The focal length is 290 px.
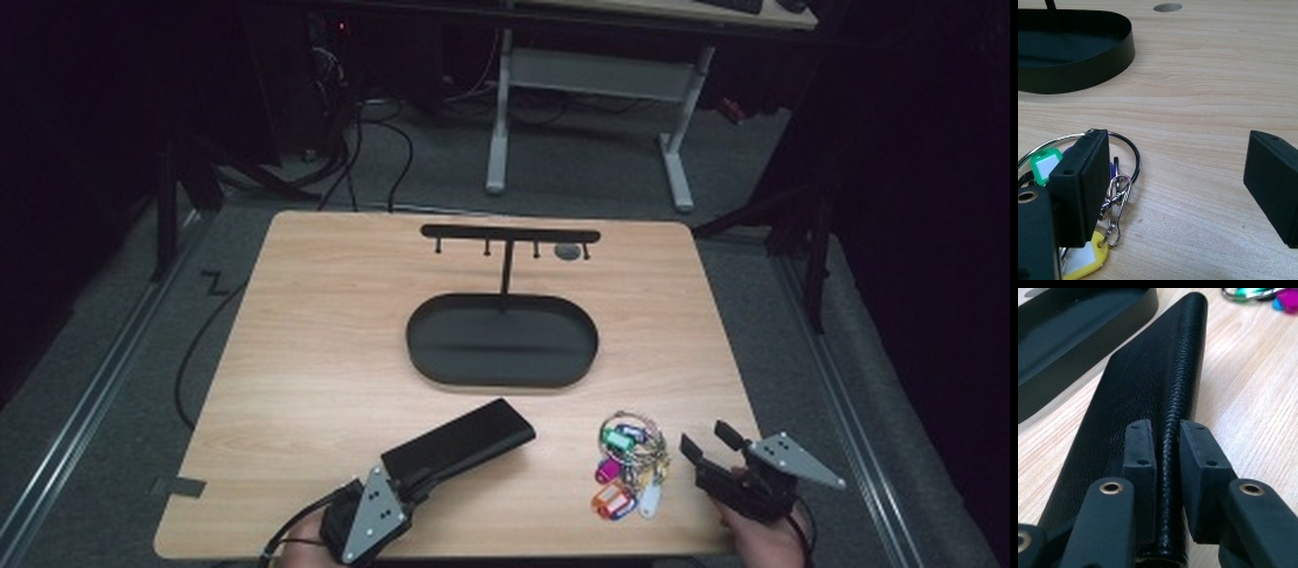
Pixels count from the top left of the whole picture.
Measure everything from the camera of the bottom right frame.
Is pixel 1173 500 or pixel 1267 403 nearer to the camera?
pixel 1173 500

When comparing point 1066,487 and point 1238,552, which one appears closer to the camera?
point 1238,552

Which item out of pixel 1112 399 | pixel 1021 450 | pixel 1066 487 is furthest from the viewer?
pixel 1021 450

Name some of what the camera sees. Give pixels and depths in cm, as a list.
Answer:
- black leather case (1148, 409): 16.2 cm

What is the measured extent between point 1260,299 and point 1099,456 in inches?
9.69

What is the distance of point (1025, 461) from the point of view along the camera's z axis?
20.1 centimetres

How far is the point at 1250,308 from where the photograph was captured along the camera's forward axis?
29.1 cm

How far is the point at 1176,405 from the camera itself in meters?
0.145

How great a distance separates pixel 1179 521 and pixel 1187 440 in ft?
0.085

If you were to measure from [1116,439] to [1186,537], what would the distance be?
7.8 cm

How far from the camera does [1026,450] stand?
0.209 metres

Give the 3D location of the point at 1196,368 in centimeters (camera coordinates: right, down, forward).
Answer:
(2.3, -3.6, 17.2)

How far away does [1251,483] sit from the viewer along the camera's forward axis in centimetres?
7.5

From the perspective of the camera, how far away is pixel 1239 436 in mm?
183

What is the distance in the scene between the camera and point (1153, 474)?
7.8 centimetres

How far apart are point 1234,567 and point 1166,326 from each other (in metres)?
0.176

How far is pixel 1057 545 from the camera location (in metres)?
0.063

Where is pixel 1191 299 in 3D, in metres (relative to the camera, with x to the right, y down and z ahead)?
(0.024, -0.092, 0.205)
